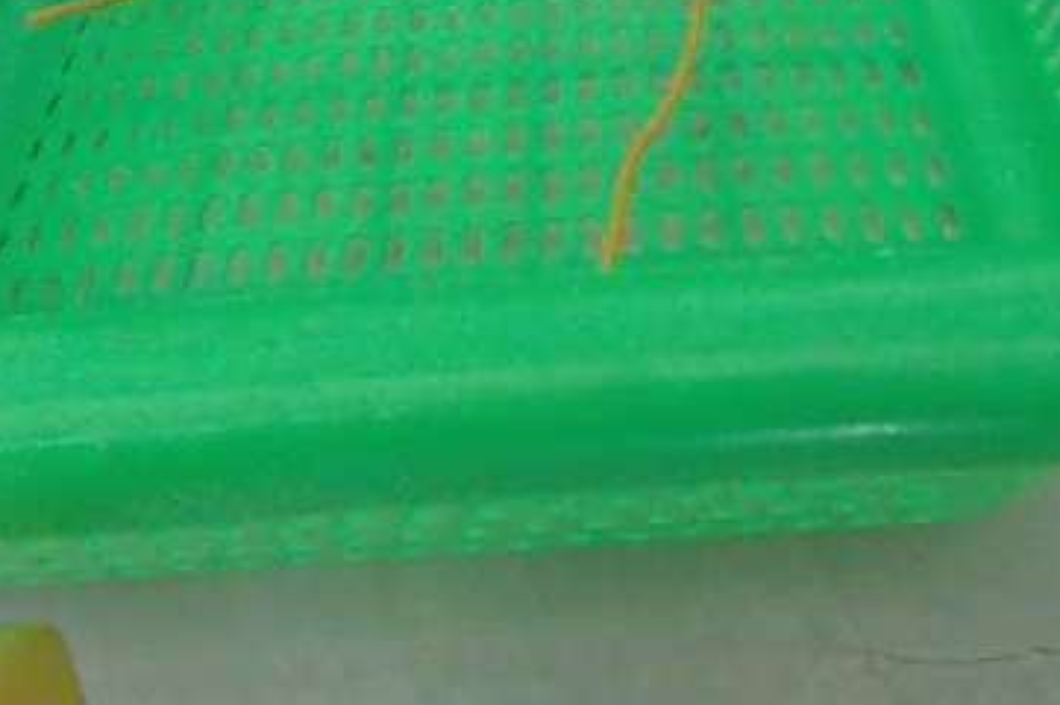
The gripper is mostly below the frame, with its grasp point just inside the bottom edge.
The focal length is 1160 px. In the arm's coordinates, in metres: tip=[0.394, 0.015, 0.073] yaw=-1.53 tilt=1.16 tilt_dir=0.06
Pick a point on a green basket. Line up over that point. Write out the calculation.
Green basket: at (594, 389)
Spot straight below the gripper: (653, 680)
Gap right in the picture ≈ -0.002 m
Gap up in the picture ≈ 0.005 m
Picture right, in the arm's axes = (cos(yaw), sin(yaw)) = (cos(-1.53), sin(-1.53)) = (0.041, -0.999)
Picture up, in the arm's axes = (-sin(yaw), cos(yaw)) = (0.999, 0.041)
Move = gap right · picture right + gap up · picture up = -0.002 · (0.041, -0.999) + 0.005 · (0.999, 0.041) = (0.005, 0.002) m
New position = tip + move = (0.394, 0.015) + (0.005, 0.002) = (0.399, 0.017) m
Distance to move = √(0.005² + 0.002²) = 0.005 m
Lined up before moving (within 0.02 m)? 0.005 < 0.02, so yes
